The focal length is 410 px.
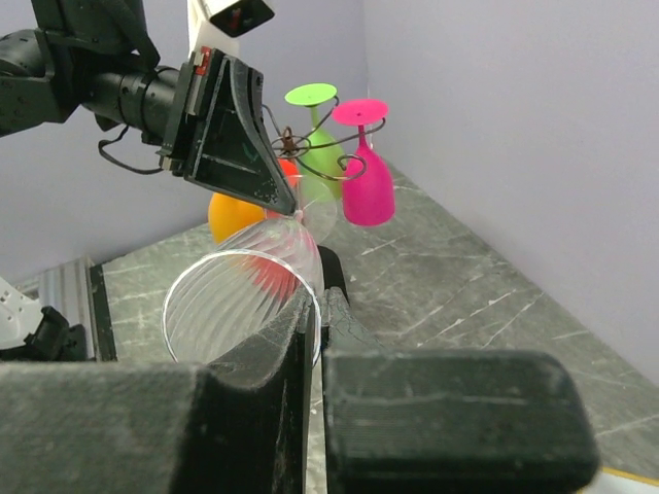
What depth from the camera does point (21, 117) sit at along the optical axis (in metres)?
0.32

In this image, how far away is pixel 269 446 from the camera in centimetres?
5.4

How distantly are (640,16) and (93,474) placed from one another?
1.890ft

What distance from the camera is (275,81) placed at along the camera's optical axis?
2.766 feet

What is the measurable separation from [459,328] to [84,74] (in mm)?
609

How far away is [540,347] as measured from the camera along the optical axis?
64.1 centimetres

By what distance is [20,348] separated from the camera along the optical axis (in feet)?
1.79

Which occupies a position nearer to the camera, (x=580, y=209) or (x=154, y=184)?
(x=580, y=209)

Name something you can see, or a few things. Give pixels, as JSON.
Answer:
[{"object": "pink glass", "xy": [367, 190]}]

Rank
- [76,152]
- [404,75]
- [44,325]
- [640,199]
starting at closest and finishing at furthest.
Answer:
[640,199], [44,325], [76,152], [404,75]

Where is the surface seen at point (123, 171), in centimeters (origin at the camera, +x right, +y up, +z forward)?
(-42.7, 14.5, 80.2)

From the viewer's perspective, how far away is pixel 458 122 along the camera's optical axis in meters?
0.74

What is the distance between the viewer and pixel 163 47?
2.315 ft

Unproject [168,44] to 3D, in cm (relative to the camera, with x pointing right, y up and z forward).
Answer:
(-29.7, 35.1, 70.6)

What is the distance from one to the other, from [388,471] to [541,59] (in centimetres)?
63.4

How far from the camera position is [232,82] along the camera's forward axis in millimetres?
298

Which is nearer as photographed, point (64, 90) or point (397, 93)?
point (64, 90)

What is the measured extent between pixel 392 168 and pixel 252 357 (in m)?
0.97
